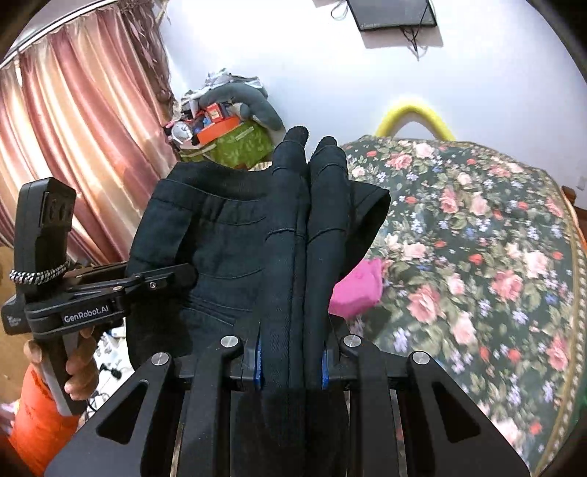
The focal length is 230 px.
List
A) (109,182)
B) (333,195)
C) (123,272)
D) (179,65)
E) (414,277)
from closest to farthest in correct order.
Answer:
(333,195) < (123,272) < (414,277) < (109,182) < (179,65)

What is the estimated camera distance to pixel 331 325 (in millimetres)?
85

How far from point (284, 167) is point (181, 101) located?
190.1 cm

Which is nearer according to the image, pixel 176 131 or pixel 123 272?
pixel 123 272

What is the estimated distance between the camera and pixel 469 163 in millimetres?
362

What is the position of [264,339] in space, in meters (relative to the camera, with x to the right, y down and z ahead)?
(-0.008, 0.036, 0.079)

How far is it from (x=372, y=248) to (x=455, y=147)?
13.85 inches

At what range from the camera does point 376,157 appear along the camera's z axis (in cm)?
49.7

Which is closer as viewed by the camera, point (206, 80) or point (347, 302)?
point (347, 302)

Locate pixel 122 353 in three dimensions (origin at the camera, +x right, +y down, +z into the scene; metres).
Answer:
(-0.565, 0.378, 0.559)

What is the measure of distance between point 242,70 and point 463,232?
62.67 inches

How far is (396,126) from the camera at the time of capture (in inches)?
40.61

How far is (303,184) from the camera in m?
0.113

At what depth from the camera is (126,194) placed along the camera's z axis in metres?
1.241

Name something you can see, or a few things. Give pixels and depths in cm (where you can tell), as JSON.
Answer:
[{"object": "floral bedspread", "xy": [477, 239], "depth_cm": 30.0}, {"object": "yellow curved tube", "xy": [411, 108], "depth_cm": 90.5}, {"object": "green bag", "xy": [235, 147], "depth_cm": 130.8}, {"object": "pink curtain", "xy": [81, 147]}]

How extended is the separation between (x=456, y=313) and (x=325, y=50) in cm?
132.1

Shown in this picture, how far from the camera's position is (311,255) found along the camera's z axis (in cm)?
9.3

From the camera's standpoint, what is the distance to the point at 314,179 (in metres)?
0.116
